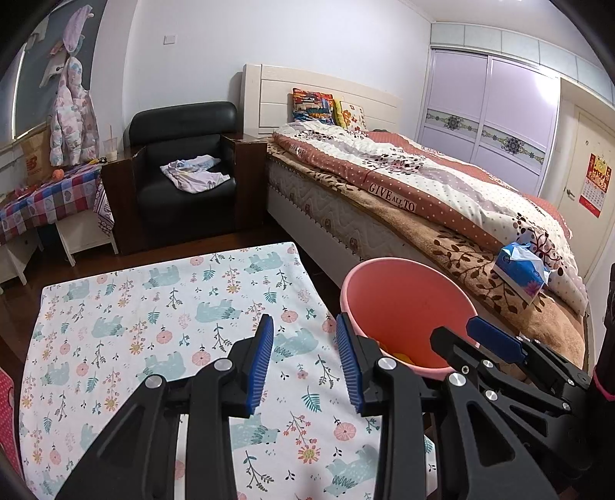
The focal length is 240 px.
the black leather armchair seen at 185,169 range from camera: 110.5 centimetres
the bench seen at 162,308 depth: 28.8 centimetres
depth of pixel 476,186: 59.7 centimetres
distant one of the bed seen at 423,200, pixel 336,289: Pixel 336,289
